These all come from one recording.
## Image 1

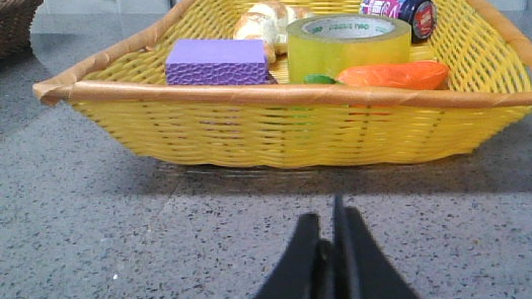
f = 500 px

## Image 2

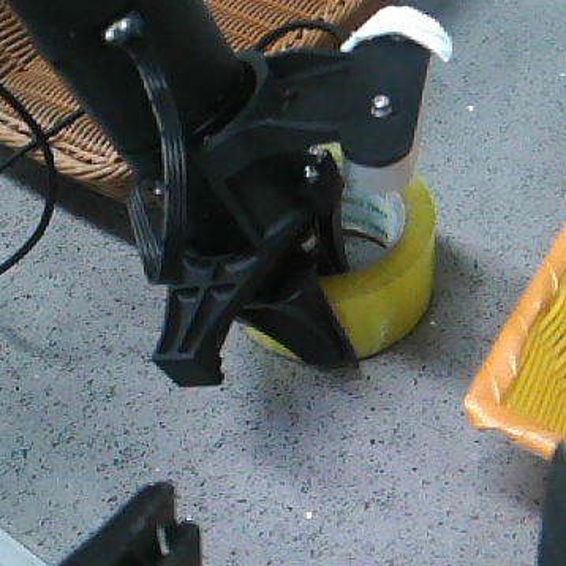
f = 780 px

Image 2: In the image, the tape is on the right.
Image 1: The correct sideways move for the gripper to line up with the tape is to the right.
